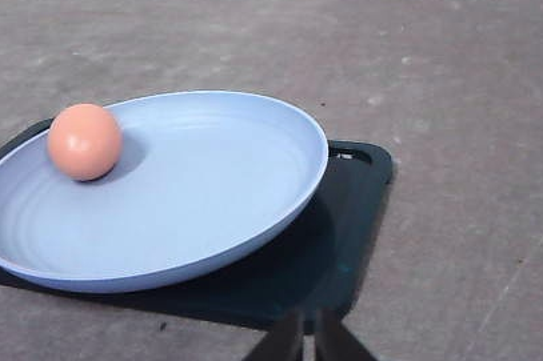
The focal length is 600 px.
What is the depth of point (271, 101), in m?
0.401
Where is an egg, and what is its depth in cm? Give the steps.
Pixel: (83, 141)
Edge pixels: (84, 104), (84, 181)
Apparent size = 181 - 104 = 77 px
True size ≈ 4.9 cm
Depth = focal length * true size / apparent size = 600 * 4.9 / 77 = 38.2 cm
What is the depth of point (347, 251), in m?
0.307
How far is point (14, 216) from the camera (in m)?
0.340
